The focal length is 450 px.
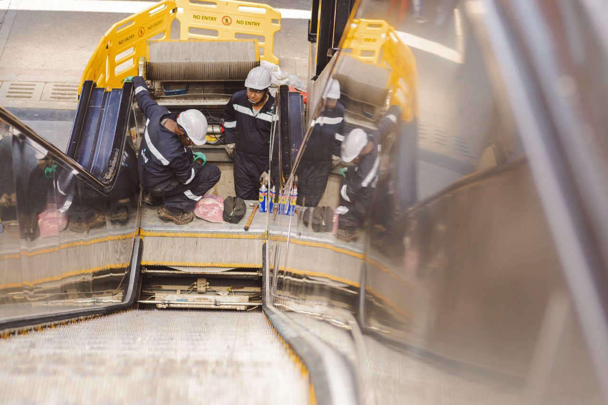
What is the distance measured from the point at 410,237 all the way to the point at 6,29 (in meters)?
9.27

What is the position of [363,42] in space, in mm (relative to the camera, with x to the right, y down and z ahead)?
(264, -717, 2008)

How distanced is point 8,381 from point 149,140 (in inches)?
113

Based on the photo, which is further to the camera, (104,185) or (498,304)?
(104,185)

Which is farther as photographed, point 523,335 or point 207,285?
point 207,285

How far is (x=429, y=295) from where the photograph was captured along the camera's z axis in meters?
0.93

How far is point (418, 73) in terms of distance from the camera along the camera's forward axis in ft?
3.85

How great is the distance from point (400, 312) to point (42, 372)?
3.21ft

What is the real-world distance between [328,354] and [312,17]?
511cm

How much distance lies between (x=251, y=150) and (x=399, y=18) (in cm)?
364

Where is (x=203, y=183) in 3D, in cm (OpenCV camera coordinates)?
(-95, -18, 424)

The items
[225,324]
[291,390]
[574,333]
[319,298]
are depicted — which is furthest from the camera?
[225,324]

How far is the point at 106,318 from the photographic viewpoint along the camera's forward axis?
2629 mm

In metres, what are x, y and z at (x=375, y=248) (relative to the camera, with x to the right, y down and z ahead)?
(0.22, 0.14, 1.36)

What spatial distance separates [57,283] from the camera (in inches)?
98.3

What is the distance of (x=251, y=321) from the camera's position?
2699mm

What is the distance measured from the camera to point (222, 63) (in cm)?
529

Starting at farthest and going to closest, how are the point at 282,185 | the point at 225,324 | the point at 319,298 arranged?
1. the point at 282,185
2. the point at 225,324
3. the point at 319,298

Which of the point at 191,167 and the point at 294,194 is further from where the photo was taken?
the point at 191,167

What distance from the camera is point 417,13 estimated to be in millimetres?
1266

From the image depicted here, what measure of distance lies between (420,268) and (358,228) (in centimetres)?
56

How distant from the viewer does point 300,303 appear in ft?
7.96

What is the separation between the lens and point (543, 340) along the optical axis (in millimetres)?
572
